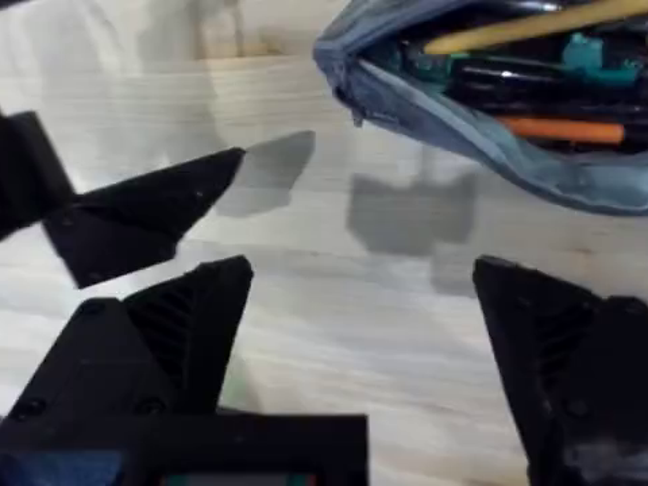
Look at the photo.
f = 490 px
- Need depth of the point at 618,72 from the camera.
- It's 23.0 cm away.
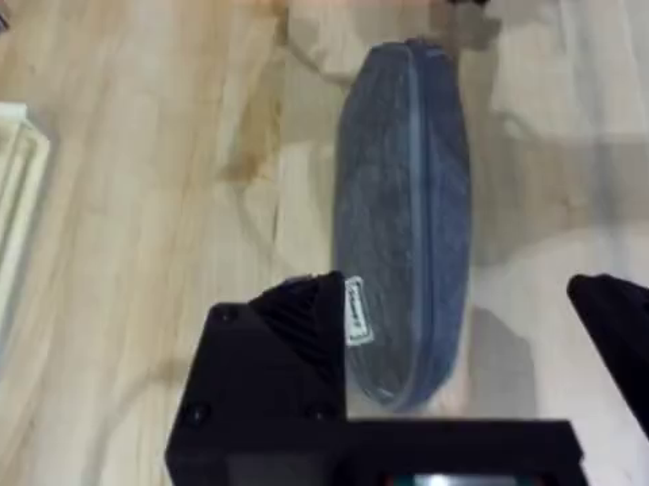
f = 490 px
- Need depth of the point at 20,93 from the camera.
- It's 38.2 cm away.
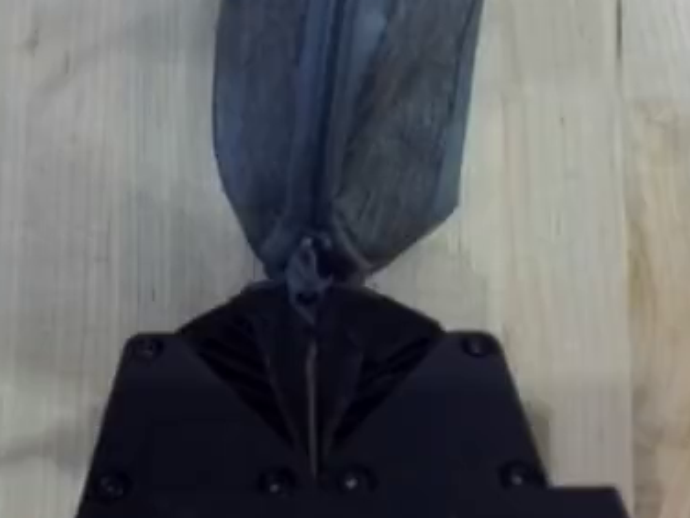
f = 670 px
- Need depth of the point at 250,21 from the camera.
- It's 19.6 cm away.
